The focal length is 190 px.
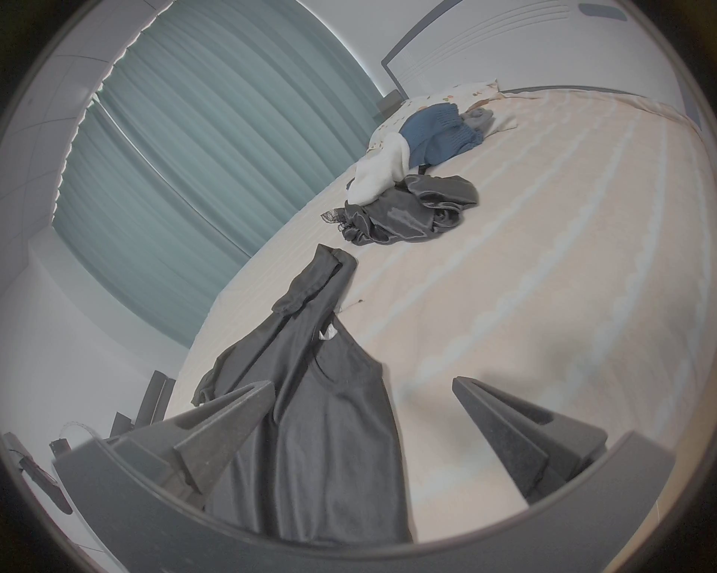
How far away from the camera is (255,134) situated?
1067mm

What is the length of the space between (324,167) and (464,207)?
56.83 inches

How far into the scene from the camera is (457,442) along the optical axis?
0.10 m

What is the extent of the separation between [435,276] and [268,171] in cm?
155.6

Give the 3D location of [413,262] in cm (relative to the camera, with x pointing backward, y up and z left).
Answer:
(-23.1, 3.0, -6.9)

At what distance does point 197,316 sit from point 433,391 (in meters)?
2.43

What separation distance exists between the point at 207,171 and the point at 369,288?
5.525 ft

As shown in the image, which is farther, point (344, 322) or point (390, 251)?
point (390, 251)

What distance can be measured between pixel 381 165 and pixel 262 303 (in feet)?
1.42

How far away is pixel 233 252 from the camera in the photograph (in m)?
1.50

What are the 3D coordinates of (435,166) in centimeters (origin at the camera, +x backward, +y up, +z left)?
(-37.0, 26.8, -17.2)

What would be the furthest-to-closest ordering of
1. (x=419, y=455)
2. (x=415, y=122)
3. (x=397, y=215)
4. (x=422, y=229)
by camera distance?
(x=415, y=122) > (x=397, y=215) > (x=422, y=229) > (x=419, y=455)

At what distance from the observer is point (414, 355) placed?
159mm

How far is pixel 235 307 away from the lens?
0.68 metres

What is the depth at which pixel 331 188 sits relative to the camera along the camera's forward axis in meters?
0.95

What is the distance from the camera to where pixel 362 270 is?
0.29 m

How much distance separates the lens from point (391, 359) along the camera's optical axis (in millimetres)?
170

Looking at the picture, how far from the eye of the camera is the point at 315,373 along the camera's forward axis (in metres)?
0.21

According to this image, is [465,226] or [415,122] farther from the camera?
[415,122]

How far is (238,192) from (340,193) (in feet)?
3.50

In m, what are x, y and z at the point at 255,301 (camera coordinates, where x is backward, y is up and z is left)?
(-0.532, -0.043, 0.303)

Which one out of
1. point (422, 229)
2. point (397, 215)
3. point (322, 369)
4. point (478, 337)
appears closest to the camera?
point (478, 337)

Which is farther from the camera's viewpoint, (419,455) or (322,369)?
(322,369)
